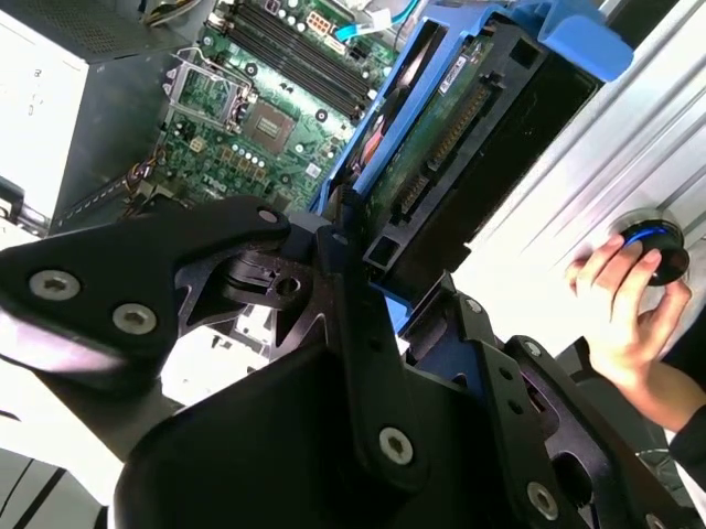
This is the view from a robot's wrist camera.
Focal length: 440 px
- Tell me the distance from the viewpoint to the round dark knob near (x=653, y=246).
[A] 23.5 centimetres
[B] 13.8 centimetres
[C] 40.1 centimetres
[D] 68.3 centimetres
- [C]
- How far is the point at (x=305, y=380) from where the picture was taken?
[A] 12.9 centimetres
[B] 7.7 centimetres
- [B]
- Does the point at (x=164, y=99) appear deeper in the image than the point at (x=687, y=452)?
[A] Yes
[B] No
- [B]
